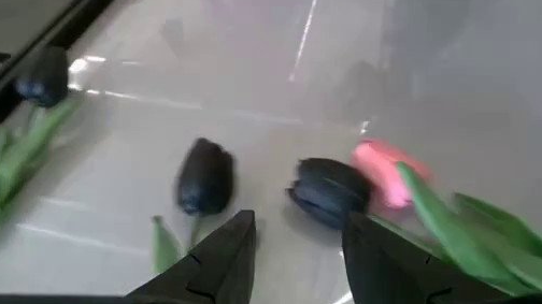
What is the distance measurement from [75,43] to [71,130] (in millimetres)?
114

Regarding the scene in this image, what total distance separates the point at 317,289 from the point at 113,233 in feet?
0.405

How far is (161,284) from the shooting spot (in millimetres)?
59

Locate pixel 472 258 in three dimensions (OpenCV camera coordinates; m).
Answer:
(0.097, 0.051, 0.165)

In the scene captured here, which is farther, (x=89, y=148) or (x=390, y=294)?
(x=89, y=148)

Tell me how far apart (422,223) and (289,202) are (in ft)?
0.248

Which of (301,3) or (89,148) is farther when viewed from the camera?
(301,3)

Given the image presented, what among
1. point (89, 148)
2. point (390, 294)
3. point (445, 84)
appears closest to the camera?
point (390, 294)

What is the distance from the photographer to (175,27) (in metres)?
0.336

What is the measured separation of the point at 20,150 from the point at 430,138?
276mm

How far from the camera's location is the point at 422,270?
0.067m

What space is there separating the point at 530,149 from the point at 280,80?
184 millimetres

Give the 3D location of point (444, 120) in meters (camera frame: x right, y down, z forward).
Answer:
(0.125, -0.022, 0.251)

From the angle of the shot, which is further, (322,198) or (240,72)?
(240,72)

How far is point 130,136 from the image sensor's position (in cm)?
25.2

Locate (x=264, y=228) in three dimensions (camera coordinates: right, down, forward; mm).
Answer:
(-4, 45, 204)

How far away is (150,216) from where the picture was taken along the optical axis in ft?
0.693

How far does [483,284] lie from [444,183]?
0.567 ft

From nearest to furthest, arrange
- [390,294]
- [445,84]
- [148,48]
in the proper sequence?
[390,294] → [445,84] → [148,48]

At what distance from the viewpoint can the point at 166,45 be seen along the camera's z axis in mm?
319

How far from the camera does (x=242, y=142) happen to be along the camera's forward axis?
0.803ft

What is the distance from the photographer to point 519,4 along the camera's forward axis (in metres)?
0.339

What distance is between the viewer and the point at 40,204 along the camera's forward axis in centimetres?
21.9
